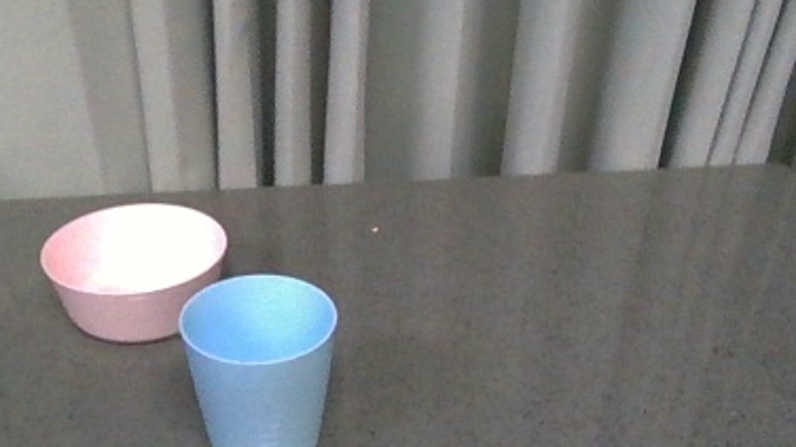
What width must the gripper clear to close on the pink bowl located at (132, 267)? Probably around 11.3 centimetres.
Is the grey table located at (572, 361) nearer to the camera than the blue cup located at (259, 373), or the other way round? The blue cup is nearer.
